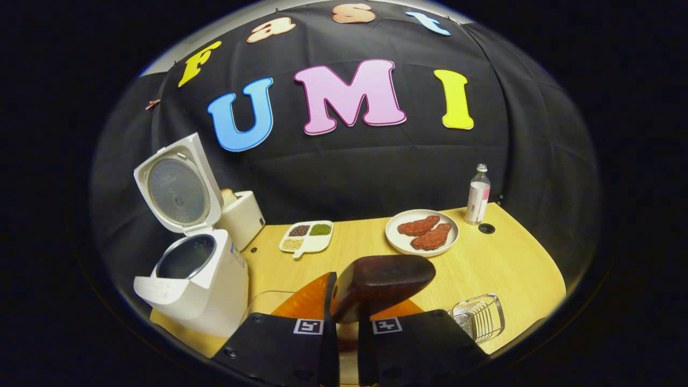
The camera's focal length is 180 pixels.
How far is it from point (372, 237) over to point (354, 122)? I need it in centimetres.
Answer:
About 43.1 centimetres
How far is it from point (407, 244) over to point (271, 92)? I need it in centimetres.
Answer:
About 73.1 centimetres
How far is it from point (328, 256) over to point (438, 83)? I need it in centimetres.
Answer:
About 79.2 centimetres
